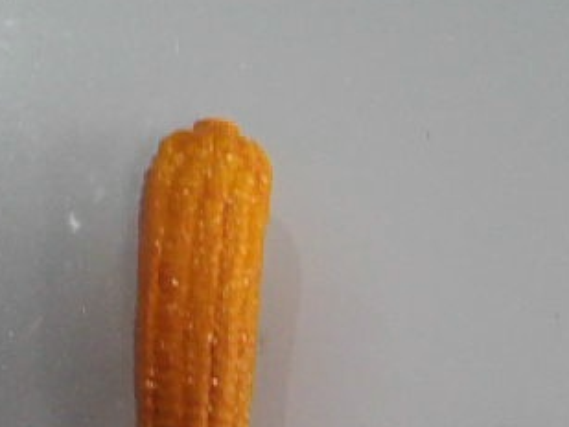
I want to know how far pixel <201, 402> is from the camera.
approximately 0.291 m
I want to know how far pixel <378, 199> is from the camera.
approximately 0.361 m
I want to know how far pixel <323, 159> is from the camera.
approximately 0.365 m
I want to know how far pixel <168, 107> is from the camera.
approximately 0.366 m
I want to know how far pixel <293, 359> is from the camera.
approximately 0.337 m
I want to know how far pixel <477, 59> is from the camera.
approximately 0.385 m
